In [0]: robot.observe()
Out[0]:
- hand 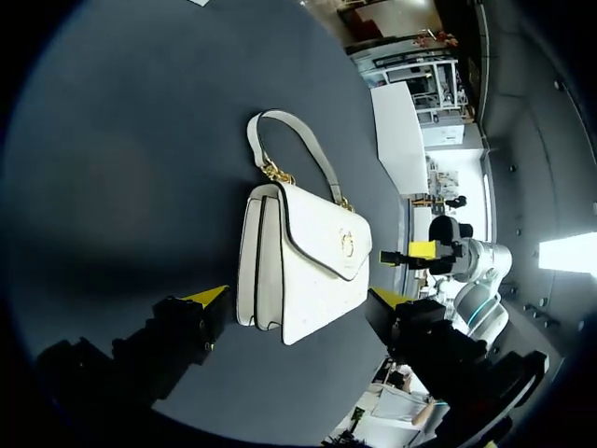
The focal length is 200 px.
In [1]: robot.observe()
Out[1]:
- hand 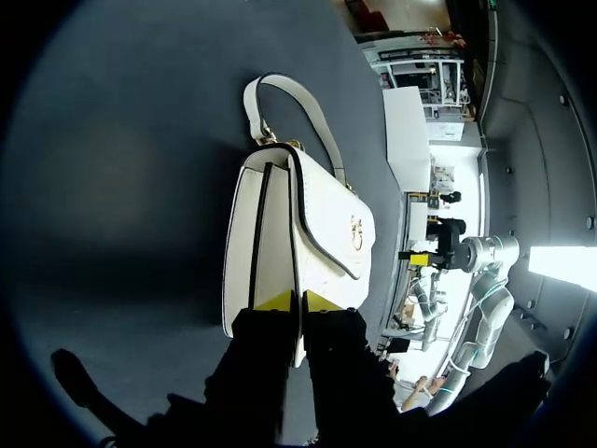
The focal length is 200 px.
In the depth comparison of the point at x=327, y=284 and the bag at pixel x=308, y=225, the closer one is the bag at pixel x=308, y=225.
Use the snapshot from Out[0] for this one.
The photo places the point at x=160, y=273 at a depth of twelve centimetres.
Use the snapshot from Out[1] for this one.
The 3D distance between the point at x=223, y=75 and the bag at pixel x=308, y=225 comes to fourteen centimetres.
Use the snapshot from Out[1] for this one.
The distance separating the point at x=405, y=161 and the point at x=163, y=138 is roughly sixty-three centimetres.
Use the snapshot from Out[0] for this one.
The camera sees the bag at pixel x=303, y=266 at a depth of seventeen centimetres.
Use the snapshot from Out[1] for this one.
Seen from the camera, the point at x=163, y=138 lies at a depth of ten centimetres.
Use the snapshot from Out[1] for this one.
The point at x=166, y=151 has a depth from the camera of ten centimetres.
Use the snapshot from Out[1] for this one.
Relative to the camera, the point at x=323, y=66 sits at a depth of twenty-four centimetres.
